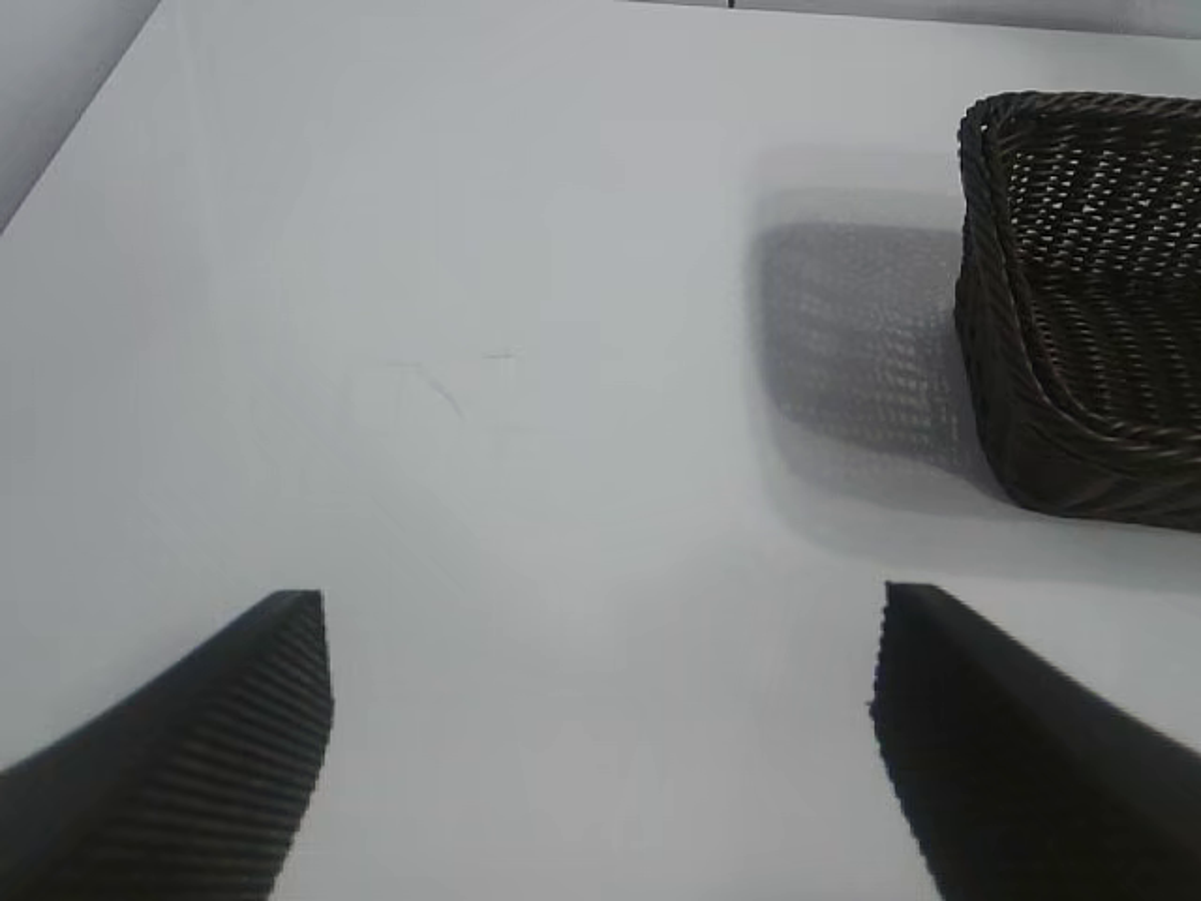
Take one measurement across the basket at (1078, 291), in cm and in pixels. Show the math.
Physical size: about 18.8 cm
Edges: (1078, 94), (1078, 515)
Size in pixels = 515 - 94 = 421 px
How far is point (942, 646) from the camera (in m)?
0.104
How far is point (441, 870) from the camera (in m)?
0.321
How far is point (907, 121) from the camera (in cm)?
58.9
